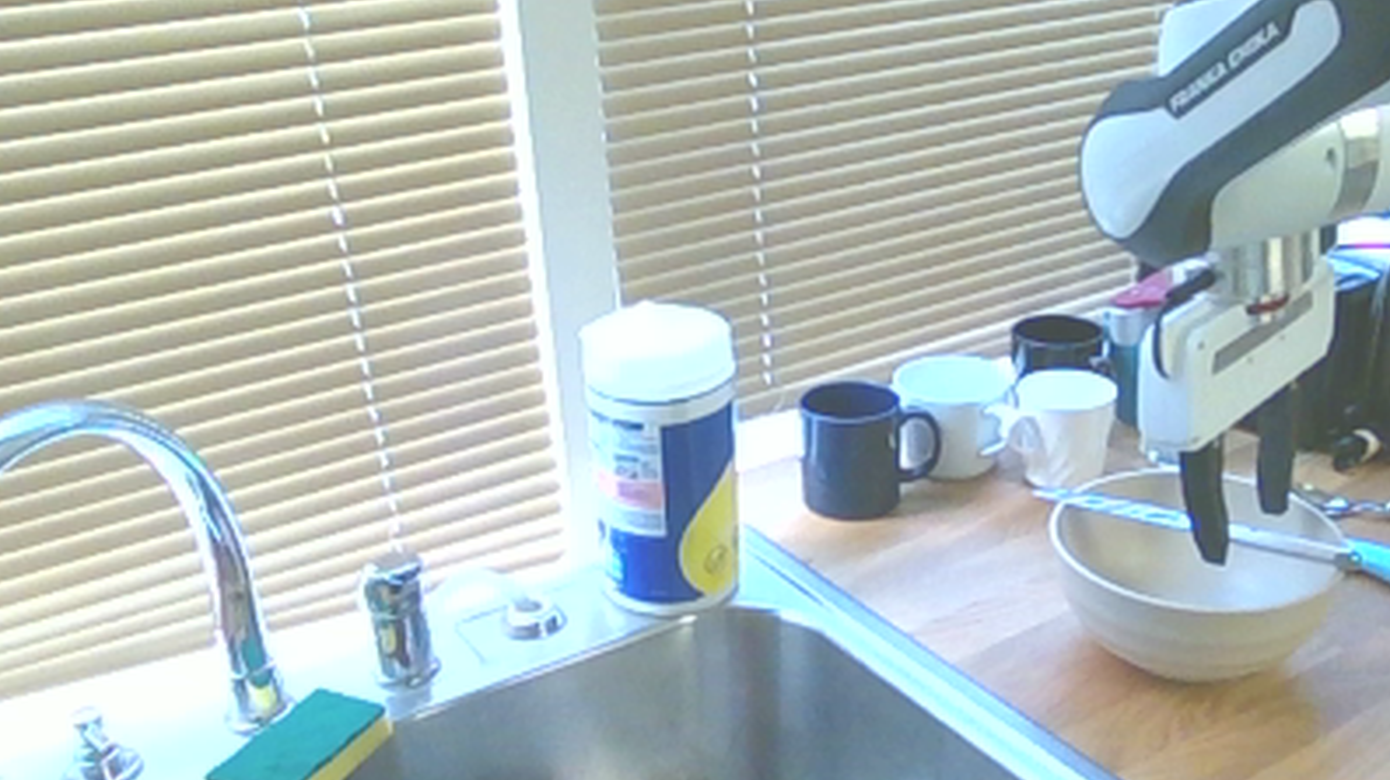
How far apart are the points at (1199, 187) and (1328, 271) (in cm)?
28.3
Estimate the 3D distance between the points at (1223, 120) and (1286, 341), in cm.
29.2
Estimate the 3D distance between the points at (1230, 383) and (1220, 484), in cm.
6.7
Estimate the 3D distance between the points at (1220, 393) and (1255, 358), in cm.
4.6
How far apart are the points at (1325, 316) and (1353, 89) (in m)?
0.380
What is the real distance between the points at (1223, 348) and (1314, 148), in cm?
16.3
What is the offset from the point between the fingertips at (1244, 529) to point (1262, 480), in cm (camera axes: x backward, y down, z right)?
-2.3, -3.1, 2.1
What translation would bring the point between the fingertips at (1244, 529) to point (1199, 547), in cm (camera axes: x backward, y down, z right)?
2.8, 0.9, -4.0
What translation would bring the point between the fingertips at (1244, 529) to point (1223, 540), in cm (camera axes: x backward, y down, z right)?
4.4, 0.3, -3.0
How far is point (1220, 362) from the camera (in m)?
0.832
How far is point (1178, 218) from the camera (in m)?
0.695
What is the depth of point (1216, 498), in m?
0.862
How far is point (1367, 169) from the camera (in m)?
0.709
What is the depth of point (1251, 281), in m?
0.820
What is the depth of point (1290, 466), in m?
0.930
